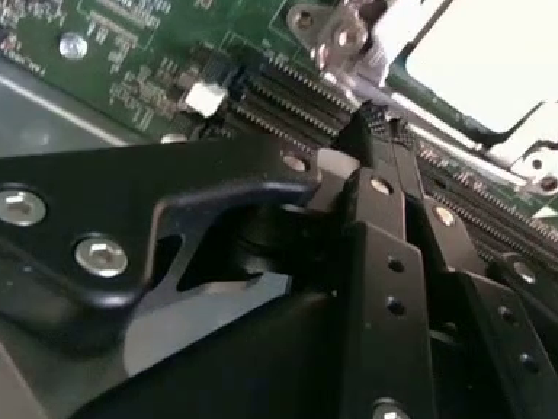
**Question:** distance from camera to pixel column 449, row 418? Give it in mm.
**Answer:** roughly 76 mm

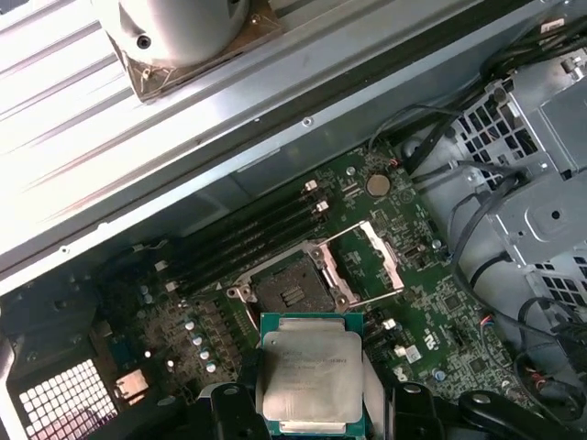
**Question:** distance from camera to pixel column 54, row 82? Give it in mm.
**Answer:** roughly 371 mm

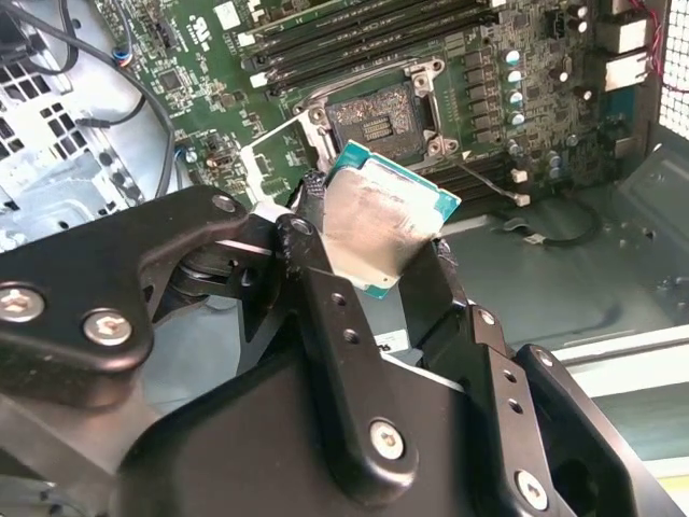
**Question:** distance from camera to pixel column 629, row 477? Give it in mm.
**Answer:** roughly 83 mm

